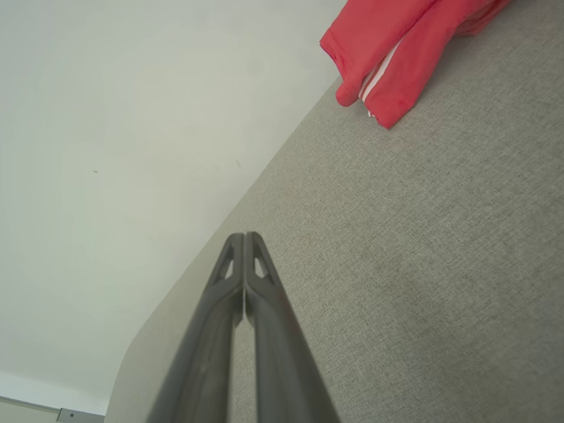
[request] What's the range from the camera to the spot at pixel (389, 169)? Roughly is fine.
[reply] 24 cm
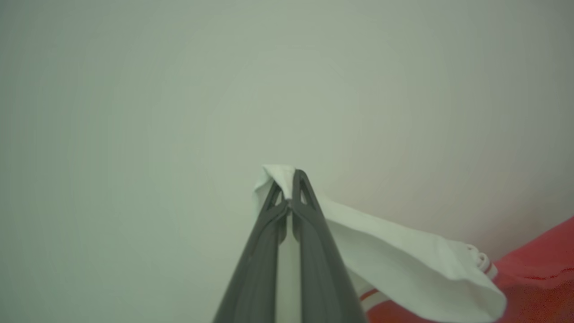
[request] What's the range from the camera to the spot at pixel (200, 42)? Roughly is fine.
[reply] 22 cm
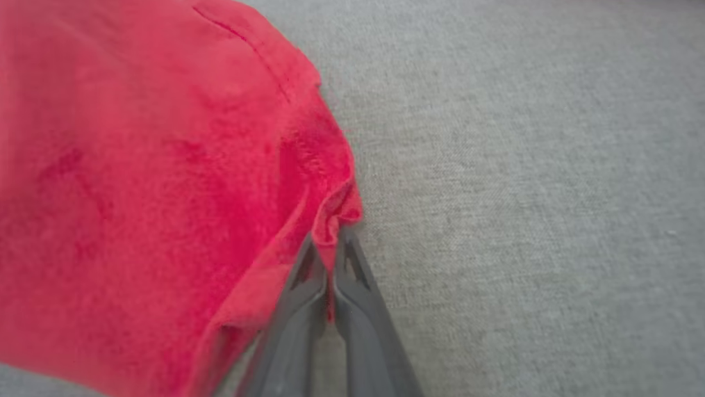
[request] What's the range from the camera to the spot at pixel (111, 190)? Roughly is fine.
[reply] 11 cm
